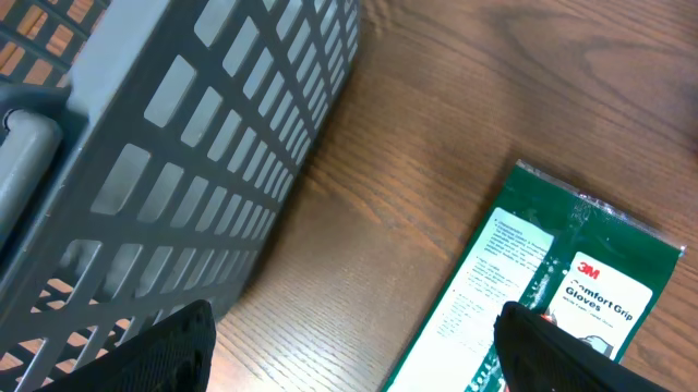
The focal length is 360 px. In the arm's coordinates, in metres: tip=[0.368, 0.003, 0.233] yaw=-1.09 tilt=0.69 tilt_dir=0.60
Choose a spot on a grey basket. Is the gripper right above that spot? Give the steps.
Grey basket: at (207, 77)
Spot straight below the gripper: (375, 291)
Offset right in the image ~ -0.067 m
Offset up in the image ~ 0.097 m
Image right, in the arm's axes = (cos(yaw), sin(yaw)) = (cos(-1.09), sin(-1.09)) = (0.462, -0.887)
Image up, in the arm's axes = (-sin(yaw), cos(yaw)) = (0.887, 0.462)
Move = offset right * image right + offset up * image up = -0.067 * (0.462, -0.887) + 0.097 * (0.887, 0.462) = (0.055, 0.104) m
New position = tip + move = (0.368, 0.003) + (0.055, 0.104) = (0.423, 0.107) m
Distance to move = sqrt(0.055**2 + 0.104**2) = 0.118 m
Lined up (within 0.02 m)? 0.118 >= 0.02, so no
